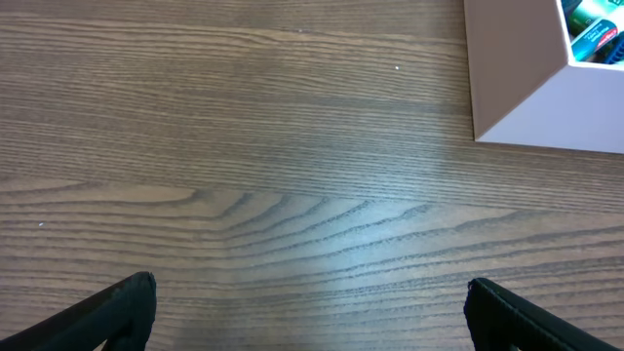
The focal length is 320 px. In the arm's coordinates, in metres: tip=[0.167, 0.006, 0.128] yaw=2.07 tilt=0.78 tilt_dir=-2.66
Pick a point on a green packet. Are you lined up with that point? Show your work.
Green packet: at (586, 16)
Going straight down, the gripper lands at: (306, 286)
Gap right in the image: about 0.241 m
Gap up in the image: about 0.226 m
Image right, in the arm's axes = (cos(yaw), sin(yaw)) = (cos(2.07), sin(2.07)) = (-0.479, 0.878)
Image up, in the arm's axes = (-sin(yaw), cos(yaw)) = (-0.878, -0.479)
Move = gap right * image right + gap up * image up = 0.241 * (-0.479, 0.878) + 0.226 * (-0.878, -0.479) = (-0.314, 0.103) m
New position = tip + move = (0.167, 0.006) + (-0.314, 0.103) = (-0.147, 0.109) m
Distance to move = sqrt((-0.314)^2 + 0.103^2) = 0.330 m
Lined up (within 0.02 m)? 0.330 >= 0.02, so no
